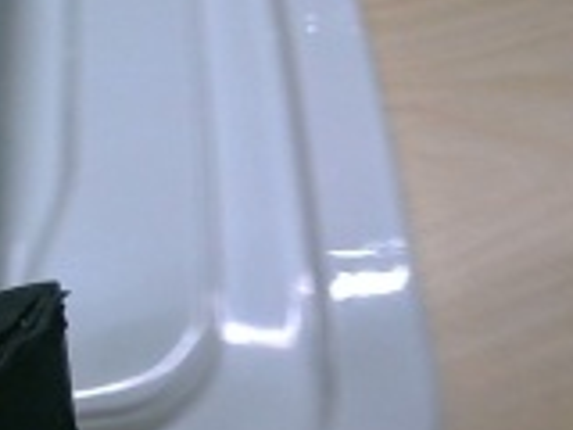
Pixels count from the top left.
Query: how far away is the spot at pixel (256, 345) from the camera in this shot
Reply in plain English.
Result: The spot at pixel (256, 345) sits about 5.5 inches away.
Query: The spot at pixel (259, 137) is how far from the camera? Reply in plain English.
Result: 6.4 inches, roughly.
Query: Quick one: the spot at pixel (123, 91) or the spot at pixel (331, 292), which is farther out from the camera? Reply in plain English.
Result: The spot at pixel (123, 91) is further away.
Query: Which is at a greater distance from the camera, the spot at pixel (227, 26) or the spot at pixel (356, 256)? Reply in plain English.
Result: Farther: the spot at pixel (227, 26)
